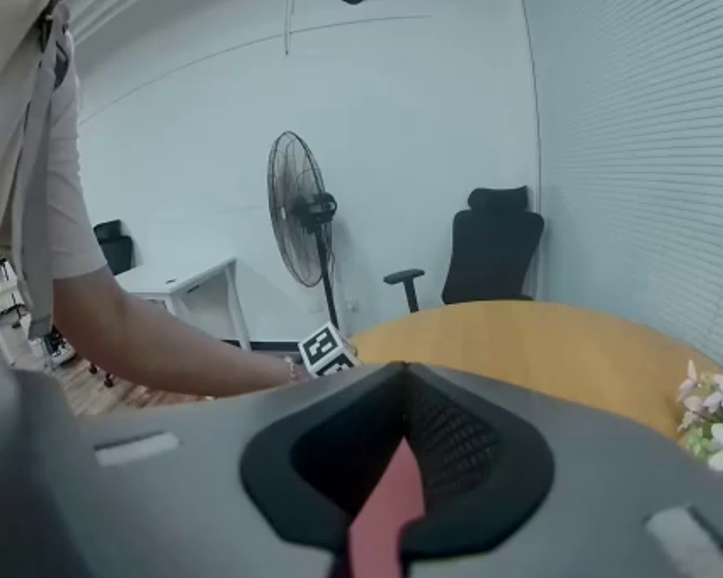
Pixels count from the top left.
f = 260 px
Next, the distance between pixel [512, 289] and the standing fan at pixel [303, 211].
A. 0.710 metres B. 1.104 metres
B

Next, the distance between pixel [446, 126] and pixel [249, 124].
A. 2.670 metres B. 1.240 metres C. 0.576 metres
B

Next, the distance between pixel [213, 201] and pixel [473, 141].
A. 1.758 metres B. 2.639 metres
A

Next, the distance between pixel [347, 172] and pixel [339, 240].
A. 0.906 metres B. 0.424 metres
B

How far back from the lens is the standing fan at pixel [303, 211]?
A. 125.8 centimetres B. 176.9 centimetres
A

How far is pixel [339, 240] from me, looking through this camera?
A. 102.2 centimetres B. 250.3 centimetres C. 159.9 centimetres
C

